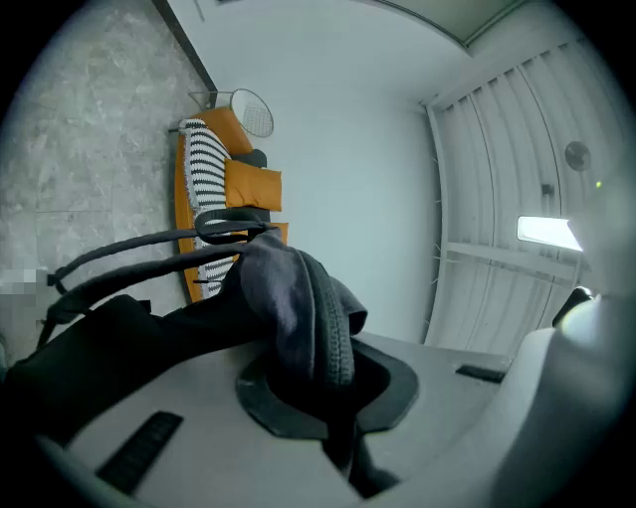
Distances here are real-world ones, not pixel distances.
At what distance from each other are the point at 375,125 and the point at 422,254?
166.9cm

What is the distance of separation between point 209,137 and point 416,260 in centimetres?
239.7

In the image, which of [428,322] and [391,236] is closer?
[391,236]

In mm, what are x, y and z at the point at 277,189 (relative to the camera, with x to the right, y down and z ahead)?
(-356, -565, 1223)

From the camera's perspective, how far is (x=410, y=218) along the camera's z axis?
5.270ft

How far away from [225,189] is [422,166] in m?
2.150

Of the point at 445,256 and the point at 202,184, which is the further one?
the point at 445,256

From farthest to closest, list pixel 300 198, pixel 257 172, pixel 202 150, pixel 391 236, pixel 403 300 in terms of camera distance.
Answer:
pixel 403 300 > pixel 391 236 > pixel 300 198 > pixel 257 172 > pixel 202 150

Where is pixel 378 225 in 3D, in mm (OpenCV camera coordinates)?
(667, -318, 1566)

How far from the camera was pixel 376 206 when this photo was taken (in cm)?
151.9

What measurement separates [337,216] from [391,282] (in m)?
1.066

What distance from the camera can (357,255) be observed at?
63.17 inches

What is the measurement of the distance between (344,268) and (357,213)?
24.08 inches

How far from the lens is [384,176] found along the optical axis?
146.1 cm

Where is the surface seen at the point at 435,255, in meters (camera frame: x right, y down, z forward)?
(1.623, 0.029, 1.766)

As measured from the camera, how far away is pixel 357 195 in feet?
4.809

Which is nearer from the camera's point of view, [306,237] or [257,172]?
[257,172]

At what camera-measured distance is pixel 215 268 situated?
82.1cm

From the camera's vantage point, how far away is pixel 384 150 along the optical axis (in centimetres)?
139.7

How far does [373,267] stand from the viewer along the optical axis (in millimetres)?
1663

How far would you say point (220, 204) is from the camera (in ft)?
2.983

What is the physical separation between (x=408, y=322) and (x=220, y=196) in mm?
2723

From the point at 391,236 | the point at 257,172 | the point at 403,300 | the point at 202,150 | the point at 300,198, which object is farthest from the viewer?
the point at 403,300
